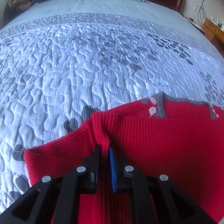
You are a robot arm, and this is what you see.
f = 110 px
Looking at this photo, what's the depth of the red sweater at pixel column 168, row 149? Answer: About 0.123 m
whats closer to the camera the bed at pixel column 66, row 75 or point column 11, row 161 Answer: Point column 11, row 161
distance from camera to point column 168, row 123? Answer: About 0.141 m
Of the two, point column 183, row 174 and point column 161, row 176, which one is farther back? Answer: Point column 183, row 174
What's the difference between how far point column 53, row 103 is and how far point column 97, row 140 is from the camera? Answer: About 0.024 m
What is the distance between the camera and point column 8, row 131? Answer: About 0.102 m
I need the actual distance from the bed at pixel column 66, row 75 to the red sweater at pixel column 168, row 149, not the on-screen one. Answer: About 0.183 m
